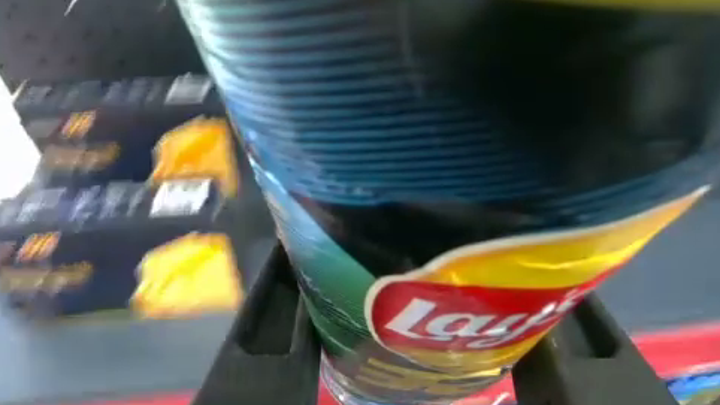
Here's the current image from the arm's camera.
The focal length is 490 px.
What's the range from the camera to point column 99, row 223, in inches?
11.5 inches
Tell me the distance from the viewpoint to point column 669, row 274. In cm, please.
41.4 centimetres
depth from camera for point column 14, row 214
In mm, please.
289 millimetres
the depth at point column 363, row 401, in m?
0.098 metres
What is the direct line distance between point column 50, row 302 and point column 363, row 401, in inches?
12.3 inches
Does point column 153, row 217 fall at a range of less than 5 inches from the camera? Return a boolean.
false
